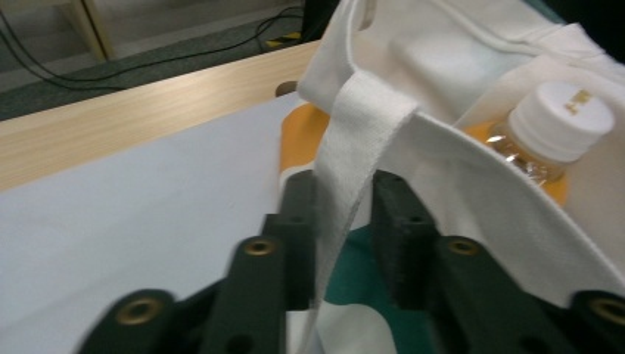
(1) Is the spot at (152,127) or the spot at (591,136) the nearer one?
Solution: That's the spot at (591,136).
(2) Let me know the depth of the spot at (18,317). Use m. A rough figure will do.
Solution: I'd say 0.19 m.
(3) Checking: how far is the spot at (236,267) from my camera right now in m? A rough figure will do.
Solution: 0.06 m or so.
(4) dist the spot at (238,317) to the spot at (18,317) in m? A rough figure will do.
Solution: I get 0.23 m.
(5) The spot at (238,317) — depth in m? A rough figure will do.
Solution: It's 0.05 m away.
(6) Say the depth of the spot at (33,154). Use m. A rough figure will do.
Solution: 0.28 m, roughly.
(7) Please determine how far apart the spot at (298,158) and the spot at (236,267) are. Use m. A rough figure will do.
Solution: That's roughly 0.19 m.
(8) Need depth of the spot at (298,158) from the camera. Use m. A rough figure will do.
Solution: Around 0.25 m.
